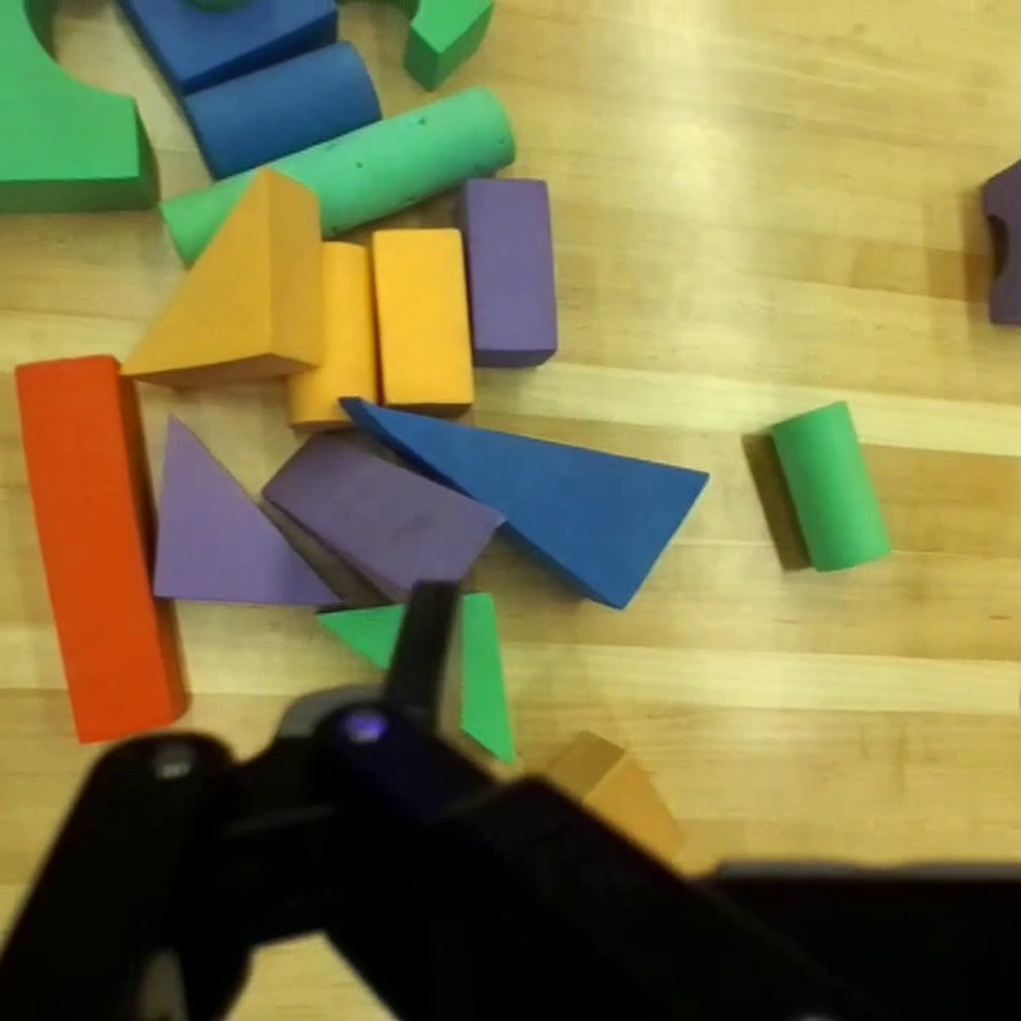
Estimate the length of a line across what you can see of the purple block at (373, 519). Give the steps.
Actual size: about 4.3 cm
Opposite edges: (343, 564), (409, 468)
Size in the image = sqrt((409 - 343)^2 + (564 - 468)^2) = 116 px
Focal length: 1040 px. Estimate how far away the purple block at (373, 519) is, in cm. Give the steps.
Distance from the camera = focal length * actual size / size in the image = 1040 * 4.3 / 116 = 38.6 cm
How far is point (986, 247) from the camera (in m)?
0.547
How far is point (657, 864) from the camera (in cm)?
8.7
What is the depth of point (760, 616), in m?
0.506
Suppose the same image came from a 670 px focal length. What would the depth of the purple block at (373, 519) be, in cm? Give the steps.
Distance from the camera = focal length * actual size / size in the image = 670 * 4.3 / 116 = 24.8 cm
